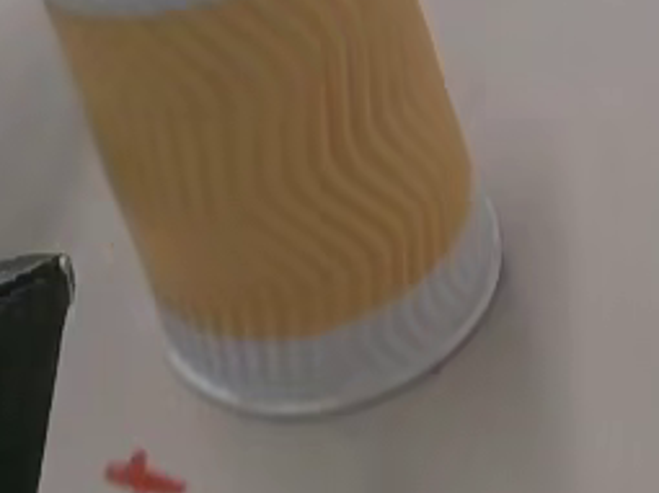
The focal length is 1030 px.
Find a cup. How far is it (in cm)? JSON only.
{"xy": [236, 16], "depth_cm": 14.4}
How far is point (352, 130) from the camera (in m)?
0.160
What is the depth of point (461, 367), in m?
0.187
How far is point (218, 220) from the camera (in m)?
0.160
